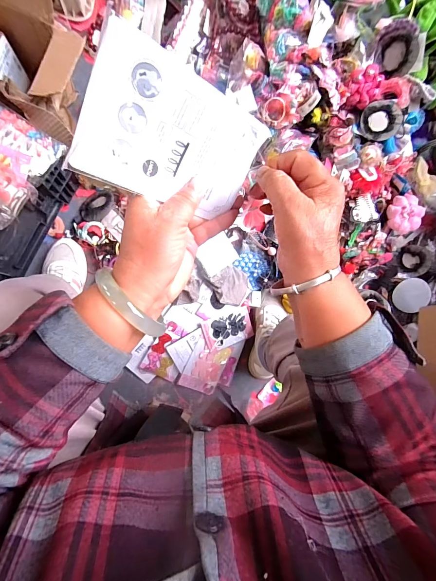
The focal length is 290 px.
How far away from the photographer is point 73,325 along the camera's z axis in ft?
0.715

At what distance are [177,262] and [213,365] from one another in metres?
0.567

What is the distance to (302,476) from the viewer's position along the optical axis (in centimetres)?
25.7

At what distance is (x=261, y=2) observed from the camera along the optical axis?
66.9 cm

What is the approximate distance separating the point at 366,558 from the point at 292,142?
751 mm

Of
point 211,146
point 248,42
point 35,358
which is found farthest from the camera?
point 248,42

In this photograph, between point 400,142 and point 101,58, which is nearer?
point 101,58

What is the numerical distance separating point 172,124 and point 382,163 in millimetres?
710

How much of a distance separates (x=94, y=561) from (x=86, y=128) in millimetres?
270

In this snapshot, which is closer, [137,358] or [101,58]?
[101,58]

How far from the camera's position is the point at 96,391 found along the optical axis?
0.243m

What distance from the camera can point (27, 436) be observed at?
0.214 meters

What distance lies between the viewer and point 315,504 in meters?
0.233

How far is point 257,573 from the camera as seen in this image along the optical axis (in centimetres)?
16.8

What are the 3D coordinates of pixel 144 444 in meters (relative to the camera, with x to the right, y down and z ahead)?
(-0.064, 0.134, 0.256)

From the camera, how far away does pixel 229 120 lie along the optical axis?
24.0 centimetres

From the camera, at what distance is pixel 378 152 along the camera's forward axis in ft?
2.357

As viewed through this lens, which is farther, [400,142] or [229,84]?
[400,142]

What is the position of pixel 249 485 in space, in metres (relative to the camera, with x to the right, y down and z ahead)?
(0.023, 0.139, 0.209)

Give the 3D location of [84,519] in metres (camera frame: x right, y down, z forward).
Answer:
(-0.085, 0.146, 0.188)

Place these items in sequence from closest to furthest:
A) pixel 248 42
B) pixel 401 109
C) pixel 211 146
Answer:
pixel 211 146 → pixel 248 42 → pixel 401 109

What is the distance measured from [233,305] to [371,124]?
1.854 ft
